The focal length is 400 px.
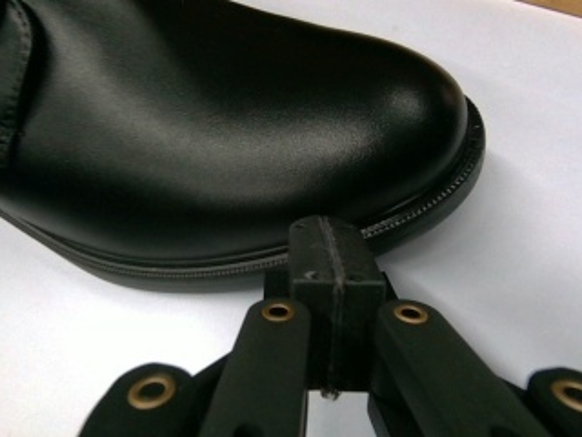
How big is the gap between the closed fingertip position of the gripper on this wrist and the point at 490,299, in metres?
0.065

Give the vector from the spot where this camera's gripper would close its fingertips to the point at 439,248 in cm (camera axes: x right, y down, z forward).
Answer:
(4.7, 0.4, 2.9)

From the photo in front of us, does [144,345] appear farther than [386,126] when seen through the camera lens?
Yes

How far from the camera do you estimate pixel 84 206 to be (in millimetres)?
123

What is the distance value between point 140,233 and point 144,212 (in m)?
0.019

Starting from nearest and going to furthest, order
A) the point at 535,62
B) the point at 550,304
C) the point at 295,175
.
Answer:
the point at 295,175 < the point at 550,304 < the point at 535,62

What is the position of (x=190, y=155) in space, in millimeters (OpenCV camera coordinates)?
(-25, -15, 96)

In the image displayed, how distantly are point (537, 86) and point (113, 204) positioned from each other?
17.2 centimetres

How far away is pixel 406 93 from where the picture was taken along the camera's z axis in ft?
0.317

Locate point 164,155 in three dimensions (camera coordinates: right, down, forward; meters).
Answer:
(-0.031, -0.016, 0.097)

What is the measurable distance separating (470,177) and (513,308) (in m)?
0.050

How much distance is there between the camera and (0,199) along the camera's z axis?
0.135 meters

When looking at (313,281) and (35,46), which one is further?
(35,46)

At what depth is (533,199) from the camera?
0.474 feet

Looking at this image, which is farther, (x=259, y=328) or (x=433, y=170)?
(x=433, y=170)

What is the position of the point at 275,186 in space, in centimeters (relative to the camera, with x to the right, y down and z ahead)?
(-0.4, -0.8, 9.5)

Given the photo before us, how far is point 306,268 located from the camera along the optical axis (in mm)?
79

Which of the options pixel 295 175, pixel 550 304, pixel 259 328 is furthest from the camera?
pixel 550 304

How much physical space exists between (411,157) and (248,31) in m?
0.059

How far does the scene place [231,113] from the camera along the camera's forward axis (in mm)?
98

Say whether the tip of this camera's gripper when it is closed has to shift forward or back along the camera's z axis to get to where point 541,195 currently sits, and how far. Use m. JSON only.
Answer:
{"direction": "forward", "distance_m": 0.032}

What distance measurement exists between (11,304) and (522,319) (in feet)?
0.612

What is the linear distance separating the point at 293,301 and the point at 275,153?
3.7cm

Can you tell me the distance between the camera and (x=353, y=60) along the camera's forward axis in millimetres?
105

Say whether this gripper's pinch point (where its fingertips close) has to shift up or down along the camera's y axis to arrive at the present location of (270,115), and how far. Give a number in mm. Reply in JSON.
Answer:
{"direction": "up", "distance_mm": 32}

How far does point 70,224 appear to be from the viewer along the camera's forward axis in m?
0.129

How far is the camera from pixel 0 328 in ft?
0.490
